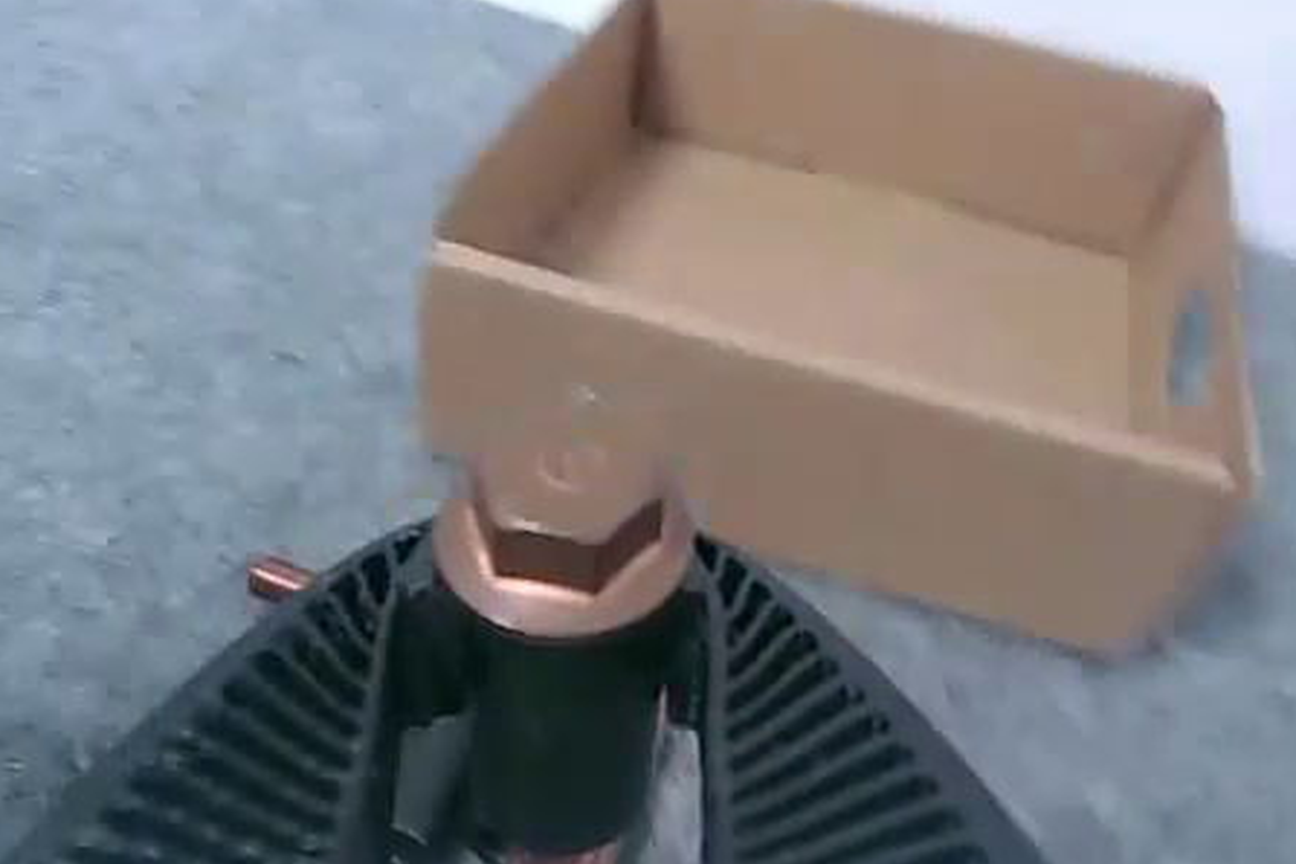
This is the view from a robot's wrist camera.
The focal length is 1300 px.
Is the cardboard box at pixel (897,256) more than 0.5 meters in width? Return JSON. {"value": false}
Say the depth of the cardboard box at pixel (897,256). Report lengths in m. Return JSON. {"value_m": 0.434}
